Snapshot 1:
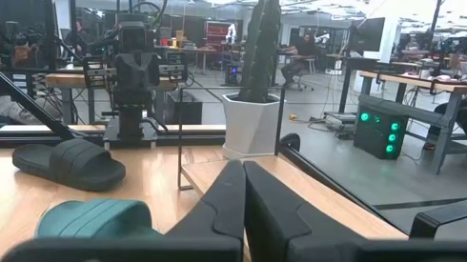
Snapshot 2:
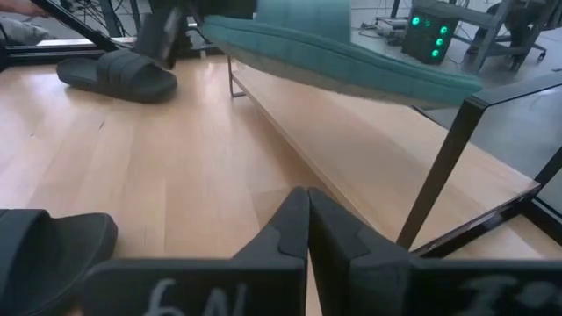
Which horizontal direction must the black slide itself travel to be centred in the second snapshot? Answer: Right
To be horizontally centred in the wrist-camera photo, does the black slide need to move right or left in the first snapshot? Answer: Right
